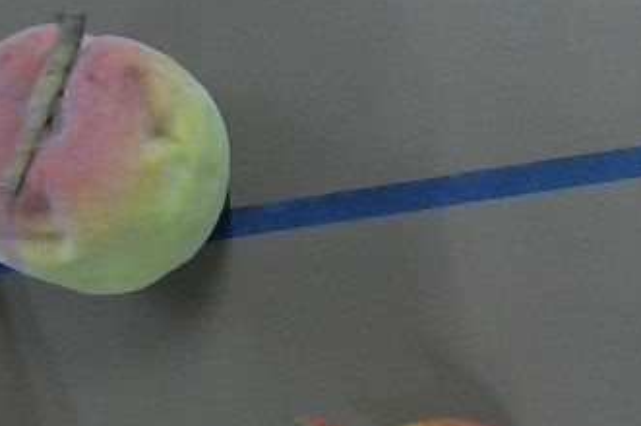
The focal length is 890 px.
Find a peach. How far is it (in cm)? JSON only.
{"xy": [117, 196], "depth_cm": 24.1}
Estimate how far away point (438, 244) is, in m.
0.294
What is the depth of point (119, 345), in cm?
30.5
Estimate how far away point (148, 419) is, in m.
0.301
